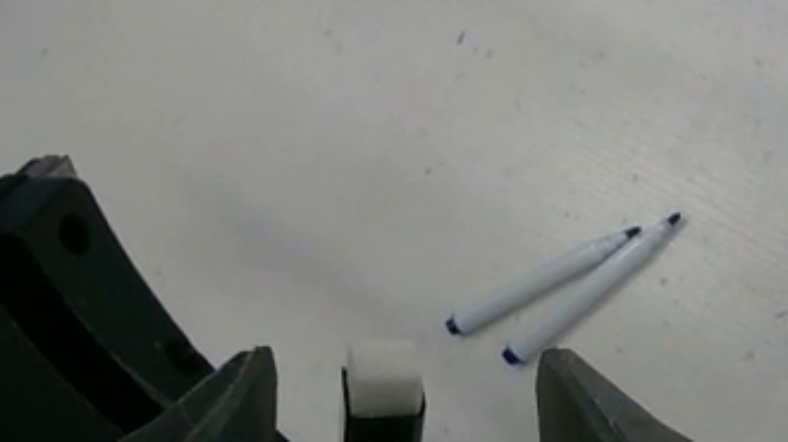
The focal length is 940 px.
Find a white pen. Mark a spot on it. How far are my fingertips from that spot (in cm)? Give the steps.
Where the fingertips would meet: pixel (404, 328), depth ~ 14.9 cm
White pen: pixel (641, 249), depth ~ 35.7 cm
Ahead = object depth - fingertip depth = 35.7 - 14.9 = 20.8 cm
Right of the fingertips ~ 8.8 cm
Down from the fingertips ~ -0.5 cm
Straight-line distance = sqrt(ahead**2 + right**2 + down**2) = sqrt(20.8**2 + 8.8**2 + (-0.5)**2) = 22.6 cm
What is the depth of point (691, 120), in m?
0.365
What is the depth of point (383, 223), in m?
0.425
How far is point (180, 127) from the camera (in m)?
0.507
